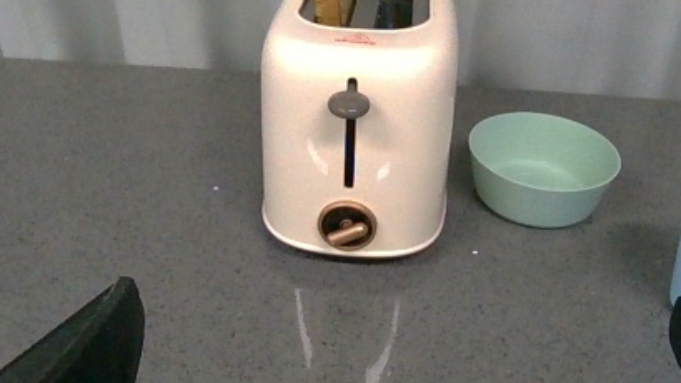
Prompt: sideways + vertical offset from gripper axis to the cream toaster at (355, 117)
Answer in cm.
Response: 0.1 cm to the left; 9.7 cm down.

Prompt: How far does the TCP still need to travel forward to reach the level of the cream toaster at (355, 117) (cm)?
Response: 26.6 cm.

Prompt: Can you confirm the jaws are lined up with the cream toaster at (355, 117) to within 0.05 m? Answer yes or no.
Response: No.

